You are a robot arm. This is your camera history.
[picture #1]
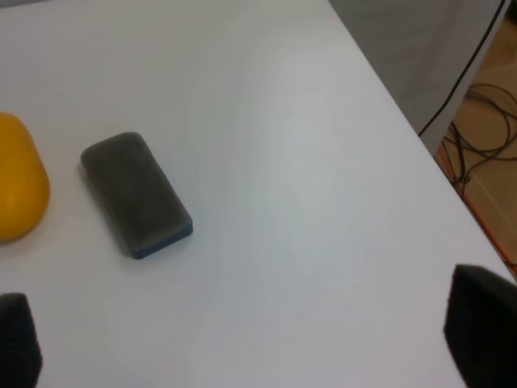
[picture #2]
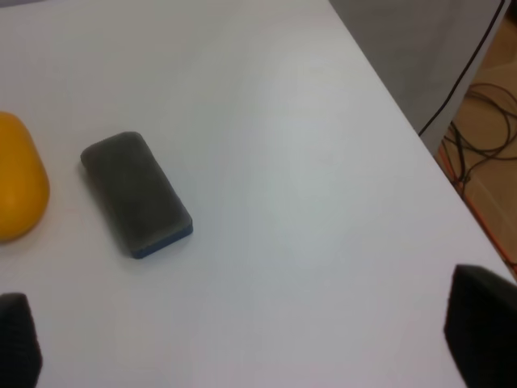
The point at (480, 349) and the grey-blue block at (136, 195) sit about 11 inches from each other.
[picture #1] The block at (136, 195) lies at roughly 14 inches from the camera.
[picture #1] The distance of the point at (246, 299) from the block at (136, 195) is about 4 inches.
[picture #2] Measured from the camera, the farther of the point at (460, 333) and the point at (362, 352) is the point at (362, 352).
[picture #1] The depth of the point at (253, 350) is 12 inches.
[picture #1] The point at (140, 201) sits 14 inches from the camera.
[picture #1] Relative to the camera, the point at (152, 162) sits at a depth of 14 inches.
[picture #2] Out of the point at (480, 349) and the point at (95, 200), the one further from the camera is the point at (95, 200).
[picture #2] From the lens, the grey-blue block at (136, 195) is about 14 inches away.
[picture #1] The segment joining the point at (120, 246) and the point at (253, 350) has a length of 4 inches.
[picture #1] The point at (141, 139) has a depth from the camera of 15 inches.
